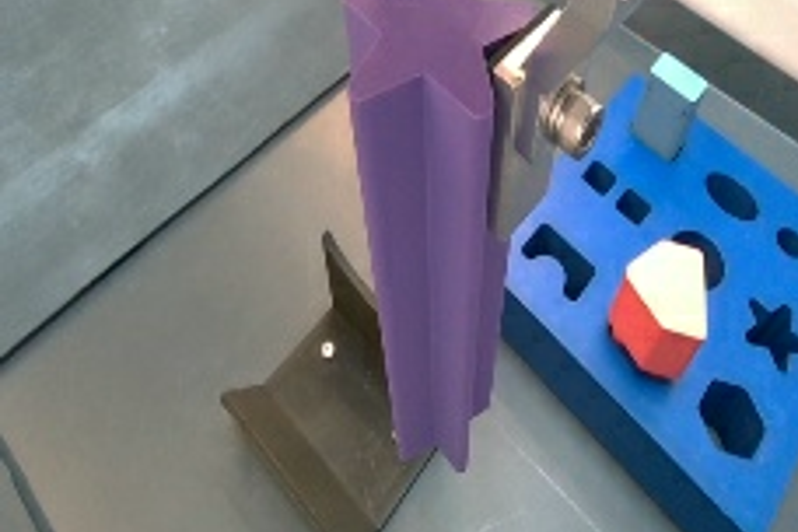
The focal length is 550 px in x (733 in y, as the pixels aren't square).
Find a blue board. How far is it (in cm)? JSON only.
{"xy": [729, 404], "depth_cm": 38.1}
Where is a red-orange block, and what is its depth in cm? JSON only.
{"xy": [659, 313], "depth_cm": 33.1}
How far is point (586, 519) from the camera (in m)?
0.374
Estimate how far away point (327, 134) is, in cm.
52.5
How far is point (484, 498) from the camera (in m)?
0.378
